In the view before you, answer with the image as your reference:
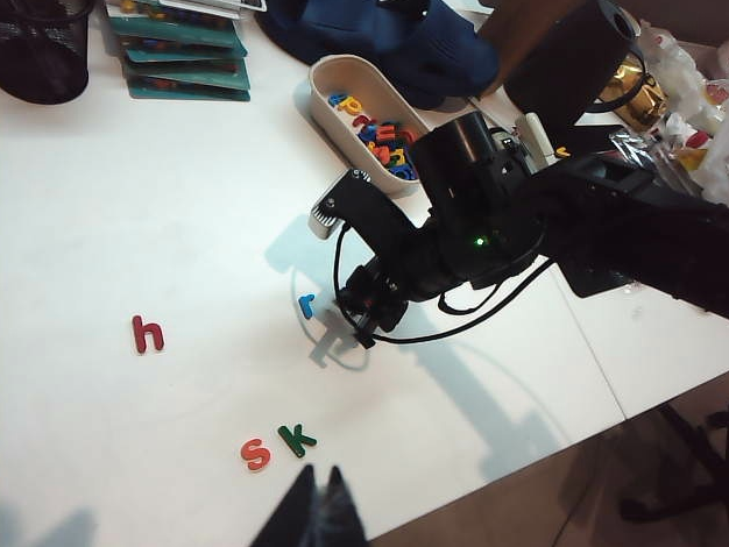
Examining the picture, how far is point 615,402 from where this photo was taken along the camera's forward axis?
644 millimetres

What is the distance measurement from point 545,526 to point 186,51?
1.306 metres

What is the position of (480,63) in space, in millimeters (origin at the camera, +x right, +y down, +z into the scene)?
(157, -286, 719)

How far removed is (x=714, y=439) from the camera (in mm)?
1667

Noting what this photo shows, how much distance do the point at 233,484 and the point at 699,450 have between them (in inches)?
60.12

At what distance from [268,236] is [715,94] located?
1.003 metres

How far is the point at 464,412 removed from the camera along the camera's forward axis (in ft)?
1.790

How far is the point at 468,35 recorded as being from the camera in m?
0.705

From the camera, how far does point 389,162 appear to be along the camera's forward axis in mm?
636

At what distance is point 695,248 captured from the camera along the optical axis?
281mm

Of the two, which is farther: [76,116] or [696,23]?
[696,23]

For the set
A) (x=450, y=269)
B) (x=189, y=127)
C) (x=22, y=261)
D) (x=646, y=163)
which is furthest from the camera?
(x=646, y=163)

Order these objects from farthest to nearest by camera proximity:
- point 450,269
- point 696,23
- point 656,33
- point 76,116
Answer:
point 696,23 > point 656,33 > point 76,116 > point 450,269

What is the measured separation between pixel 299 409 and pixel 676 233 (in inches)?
12.89

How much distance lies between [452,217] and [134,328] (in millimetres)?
277

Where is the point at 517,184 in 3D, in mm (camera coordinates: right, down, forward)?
(104, -61, 358)

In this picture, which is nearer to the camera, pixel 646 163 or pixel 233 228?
pixel 233 228

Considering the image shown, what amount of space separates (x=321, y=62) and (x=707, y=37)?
105.7cm

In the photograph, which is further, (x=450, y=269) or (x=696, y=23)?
(x=696, y=23)

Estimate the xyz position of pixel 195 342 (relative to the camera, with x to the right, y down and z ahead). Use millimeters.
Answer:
(-147, 60, 462)

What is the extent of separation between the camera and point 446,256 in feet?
1.309

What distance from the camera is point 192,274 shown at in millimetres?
490

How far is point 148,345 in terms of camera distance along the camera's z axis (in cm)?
44.4
